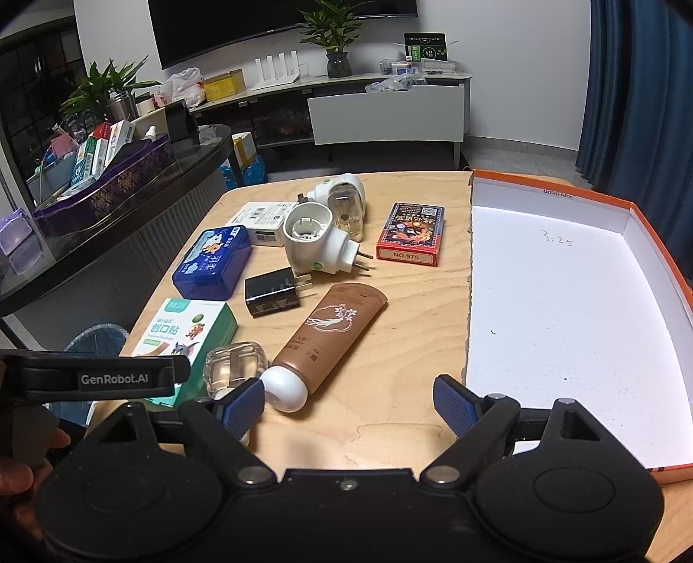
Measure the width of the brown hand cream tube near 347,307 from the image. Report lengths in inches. ~1.4 in
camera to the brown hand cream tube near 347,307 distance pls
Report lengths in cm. ~24.4 cm
